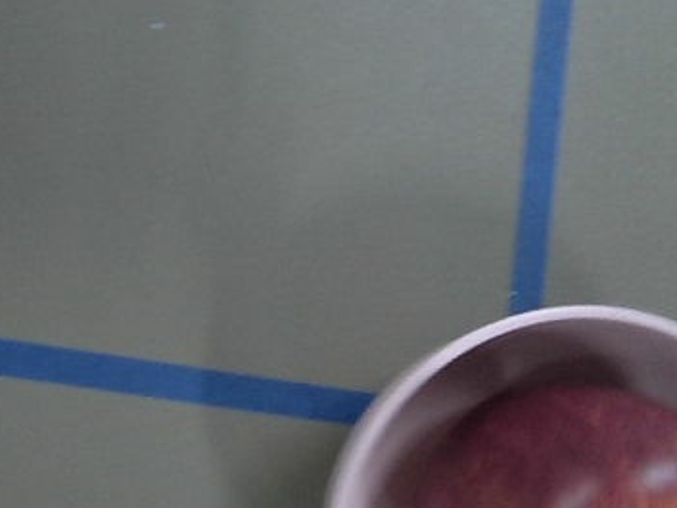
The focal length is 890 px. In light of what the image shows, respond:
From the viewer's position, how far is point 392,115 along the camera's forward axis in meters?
0.26

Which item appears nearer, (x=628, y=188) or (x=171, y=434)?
(x=171, y=434)

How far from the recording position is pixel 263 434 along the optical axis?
252 mm

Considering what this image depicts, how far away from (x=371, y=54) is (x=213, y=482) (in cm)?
13.1

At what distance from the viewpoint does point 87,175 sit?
24.6 centimetres

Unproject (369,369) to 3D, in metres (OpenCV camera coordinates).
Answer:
(0.009, 0.033, 0.258)

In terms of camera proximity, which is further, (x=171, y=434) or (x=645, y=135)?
(x=645, y=135)

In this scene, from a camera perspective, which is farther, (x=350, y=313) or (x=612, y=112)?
(x=612, y=112)

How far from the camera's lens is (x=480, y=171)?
26.8 cm

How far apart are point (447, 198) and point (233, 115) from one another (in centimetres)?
6.7

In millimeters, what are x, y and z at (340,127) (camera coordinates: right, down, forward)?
(0, -36, 261)

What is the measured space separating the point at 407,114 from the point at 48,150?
103 millimetres

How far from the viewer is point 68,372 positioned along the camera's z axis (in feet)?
0.80

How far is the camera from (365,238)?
0.850ft

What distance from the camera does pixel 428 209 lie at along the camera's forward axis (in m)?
0.26

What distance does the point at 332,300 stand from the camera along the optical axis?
10.08 inches

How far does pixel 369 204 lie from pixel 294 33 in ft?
0.18

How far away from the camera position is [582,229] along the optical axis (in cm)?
27.3

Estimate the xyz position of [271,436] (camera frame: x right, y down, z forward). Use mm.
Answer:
(-19, 52, 253)

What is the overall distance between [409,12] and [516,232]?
72mm

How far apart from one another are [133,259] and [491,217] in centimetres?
10.5
